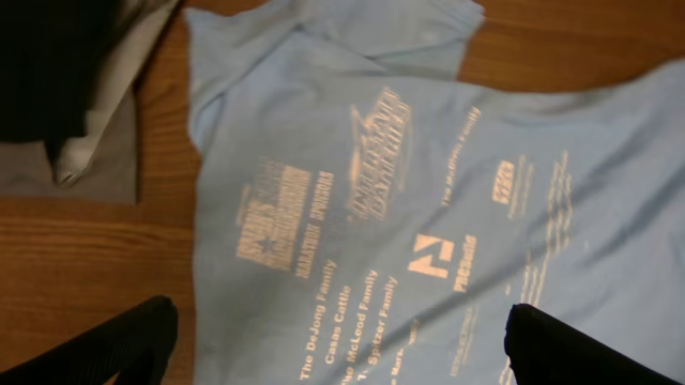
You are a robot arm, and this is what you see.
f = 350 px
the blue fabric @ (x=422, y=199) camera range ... 33.3 centimetres
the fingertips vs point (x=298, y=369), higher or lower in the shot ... Higher
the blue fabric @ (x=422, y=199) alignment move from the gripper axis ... Right: 7.6 centimetres, down: 8.0 centimetres
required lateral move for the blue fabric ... Right
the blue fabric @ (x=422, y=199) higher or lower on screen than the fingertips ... Higher
